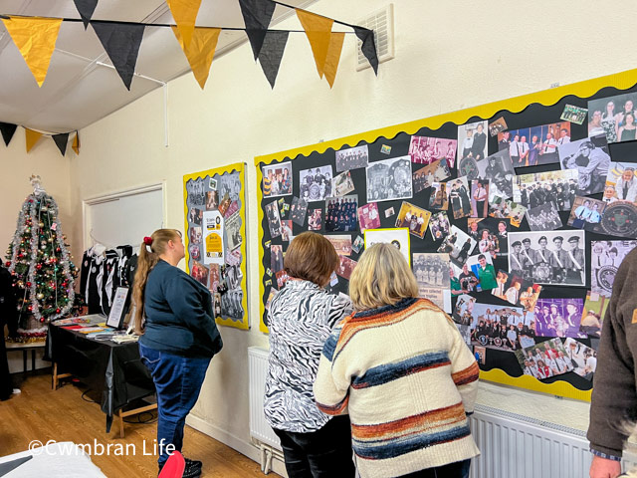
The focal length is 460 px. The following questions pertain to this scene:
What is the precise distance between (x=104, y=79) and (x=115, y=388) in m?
2.54

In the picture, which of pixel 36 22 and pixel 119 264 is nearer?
pixel 36 22

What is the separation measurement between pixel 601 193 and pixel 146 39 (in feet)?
9.34

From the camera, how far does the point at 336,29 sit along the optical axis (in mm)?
2359

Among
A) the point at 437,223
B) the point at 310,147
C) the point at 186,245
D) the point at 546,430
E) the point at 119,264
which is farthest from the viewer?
the point at 119,264

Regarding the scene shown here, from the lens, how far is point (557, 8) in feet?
5.37

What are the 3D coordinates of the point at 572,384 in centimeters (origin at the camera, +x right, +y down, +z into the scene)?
(91, 52, 162)

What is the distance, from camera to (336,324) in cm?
161

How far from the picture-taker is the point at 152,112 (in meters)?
4.02

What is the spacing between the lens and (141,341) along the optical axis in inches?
105

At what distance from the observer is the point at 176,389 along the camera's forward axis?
8.61 feet

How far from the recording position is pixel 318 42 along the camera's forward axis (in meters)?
2.12

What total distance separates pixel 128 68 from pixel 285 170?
1086 millimetres

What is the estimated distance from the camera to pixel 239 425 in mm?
3172

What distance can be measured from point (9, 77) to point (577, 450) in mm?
4620

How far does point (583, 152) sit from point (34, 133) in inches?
227

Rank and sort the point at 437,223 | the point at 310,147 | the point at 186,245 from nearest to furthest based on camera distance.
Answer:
the point at 437,223
the point at 310,147
the point at 186,245

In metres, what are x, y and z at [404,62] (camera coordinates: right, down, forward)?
(0.40, -0.82, 2.12)

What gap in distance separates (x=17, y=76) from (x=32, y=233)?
177 centimetres

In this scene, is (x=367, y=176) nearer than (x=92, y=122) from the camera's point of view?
Yes

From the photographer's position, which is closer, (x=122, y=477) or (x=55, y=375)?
(x=122, y=477)

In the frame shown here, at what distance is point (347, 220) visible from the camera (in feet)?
7.76

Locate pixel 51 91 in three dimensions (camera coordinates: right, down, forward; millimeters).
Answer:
(-2431, -1344, 4145)
